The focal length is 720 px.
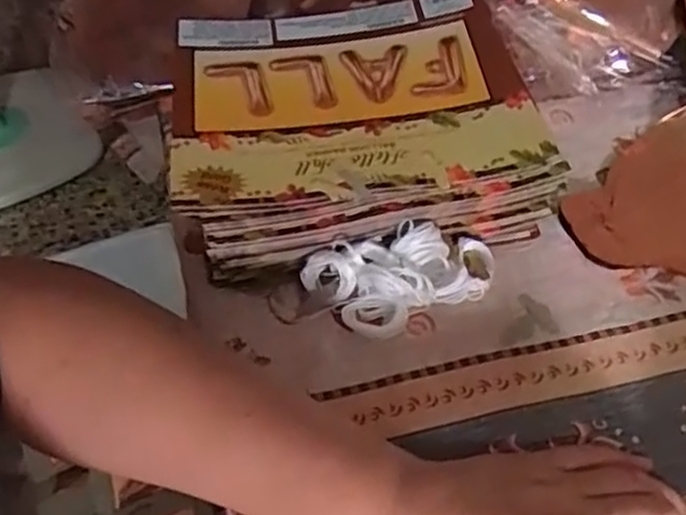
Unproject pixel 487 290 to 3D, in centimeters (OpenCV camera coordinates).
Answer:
(8.1, 1.8, 40.1)

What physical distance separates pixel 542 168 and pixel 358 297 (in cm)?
12.3

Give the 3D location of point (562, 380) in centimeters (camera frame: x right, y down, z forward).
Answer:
(11.6, 6.5, 37.0)

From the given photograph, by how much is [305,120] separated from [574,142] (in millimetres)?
183

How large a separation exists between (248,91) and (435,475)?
0.806ft

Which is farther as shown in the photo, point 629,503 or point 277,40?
point 277,40

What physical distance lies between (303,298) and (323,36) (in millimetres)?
168

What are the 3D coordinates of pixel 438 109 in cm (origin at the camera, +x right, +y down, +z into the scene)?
(5.5, -8.5, 41.3)

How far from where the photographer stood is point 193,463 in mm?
311

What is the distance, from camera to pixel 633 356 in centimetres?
37.7

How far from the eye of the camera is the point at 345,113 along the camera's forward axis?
16.31 inches

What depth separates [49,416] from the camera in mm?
309

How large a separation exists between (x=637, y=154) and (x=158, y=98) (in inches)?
12.72

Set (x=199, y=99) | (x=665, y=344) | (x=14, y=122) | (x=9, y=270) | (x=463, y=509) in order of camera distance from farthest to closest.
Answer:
1. (x=14, y=122)
2. (x=199, y=99)
3. (x=665, y=344)
4. (x=9, y=270)
5. (x=463, y=509)

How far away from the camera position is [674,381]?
36.6 centimetres

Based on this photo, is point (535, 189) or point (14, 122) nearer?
point (535, 189)

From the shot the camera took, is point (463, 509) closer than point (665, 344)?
Yes

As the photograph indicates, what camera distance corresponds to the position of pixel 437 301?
39.5 cm

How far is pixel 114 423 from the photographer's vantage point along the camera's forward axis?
1.019ft

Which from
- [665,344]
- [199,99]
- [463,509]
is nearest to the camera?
[463,509]

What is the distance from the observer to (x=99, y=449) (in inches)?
12.32

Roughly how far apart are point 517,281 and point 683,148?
0.509ft

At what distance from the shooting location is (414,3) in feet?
1.571
